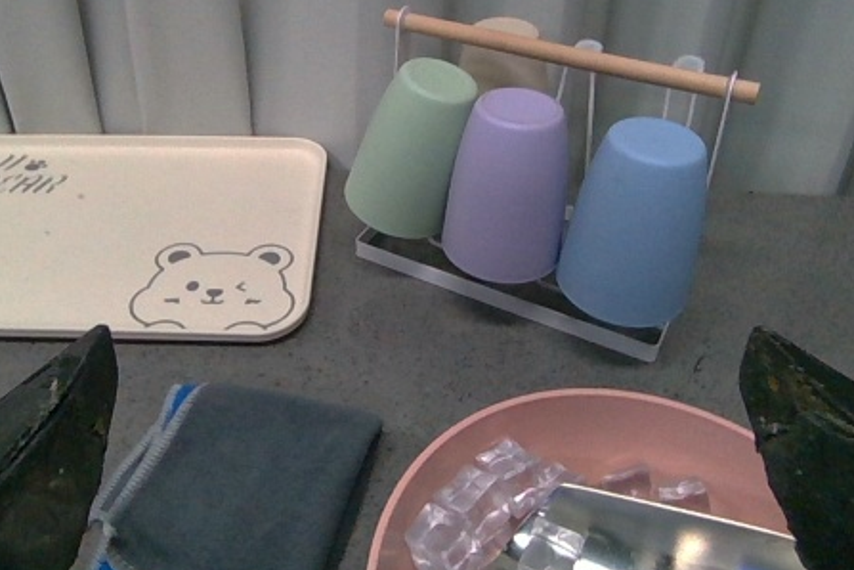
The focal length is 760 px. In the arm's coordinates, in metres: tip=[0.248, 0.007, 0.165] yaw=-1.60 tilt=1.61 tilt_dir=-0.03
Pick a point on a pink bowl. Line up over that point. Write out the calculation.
Pink bowl: pixel (405, 513)
Where the gripper would land: below the picture
Gap right in the picture ≈ 0.007 m
Gap up in the picture ≈ 0.123 m
Picture right, in the arm's axes = (cos(yaw), sin(yaw)) = (cos(-1.60), sin(-1.60)) = (-0.029, -1.000)
Picture up, in the arm's axes = (-sin(yaw), cos(yaw)) = (1.000, -0.029)
Move = gap right * picture right + gap up * picture up = 0.007 * (-0.029, -1.000) + 0.123 * (1.000, -0.029) = (0.123, -0.011) m
Goal = tip + move = (0.248, 0.007) + (0.123, -0.011) = (0.371, -0.004) m
Length of the move = sqrt(0.123^2 + (-0.011)^2) = 0.123 m
Lined up already (within 0.02 m)? 0.123 >= 0.02, so no
